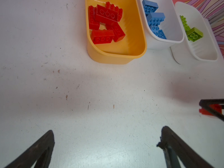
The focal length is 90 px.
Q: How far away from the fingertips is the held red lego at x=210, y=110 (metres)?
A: 0.28
